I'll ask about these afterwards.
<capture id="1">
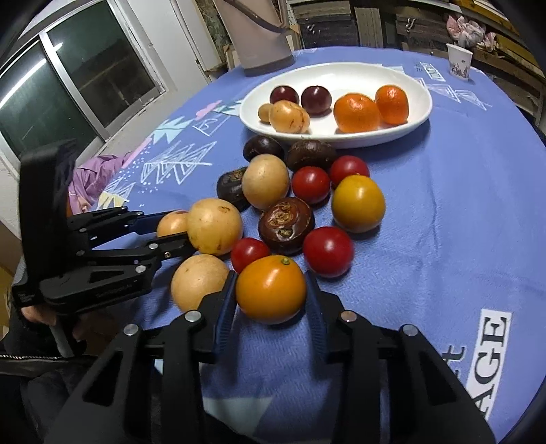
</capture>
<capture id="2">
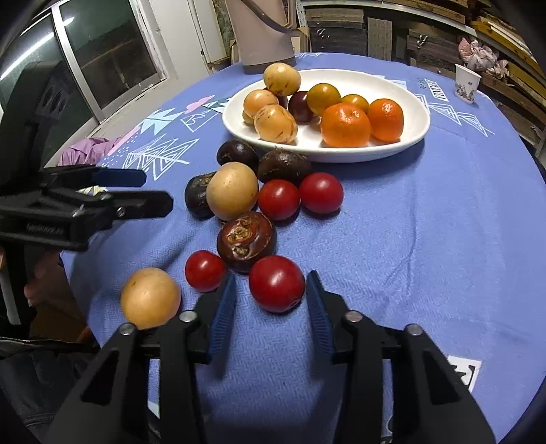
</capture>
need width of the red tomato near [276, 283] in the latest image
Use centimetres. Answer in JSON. {"estimate_cm": 3.0}
